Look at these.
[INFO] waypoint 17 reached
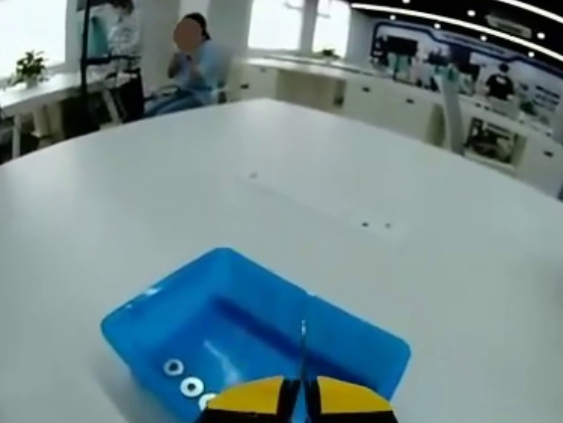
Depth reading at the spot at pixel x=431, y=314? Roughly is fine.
11 inches
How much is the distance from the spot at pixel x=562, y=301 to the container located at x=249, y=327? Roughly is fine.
16 inches
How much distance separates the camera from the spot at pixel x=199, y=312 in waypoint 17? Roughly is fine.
10 inches
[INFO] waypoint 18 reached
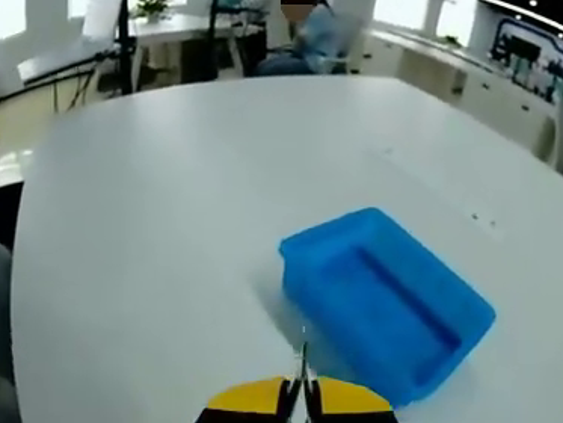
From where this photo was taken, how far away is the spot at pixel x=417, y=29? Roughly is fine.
178 inches
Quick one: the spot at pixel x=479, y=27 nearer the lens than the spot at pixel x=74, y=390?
no
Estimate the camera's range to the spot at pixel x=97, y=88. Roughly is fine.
74 inches
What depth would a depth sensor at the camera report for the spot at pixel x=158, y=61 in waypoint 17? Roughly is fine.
155 inches
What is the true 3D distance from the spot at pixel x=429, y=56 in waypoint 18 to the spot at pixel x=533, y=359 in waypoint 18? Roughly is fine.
126 inches
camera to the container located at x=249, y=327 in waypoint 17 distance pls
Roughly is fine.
10 inches
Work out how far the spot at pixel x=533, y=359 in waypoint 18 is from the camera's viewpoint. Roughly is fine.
9 inches
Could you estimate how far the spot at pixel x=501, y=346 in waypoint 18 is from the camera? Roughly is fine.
10 inches
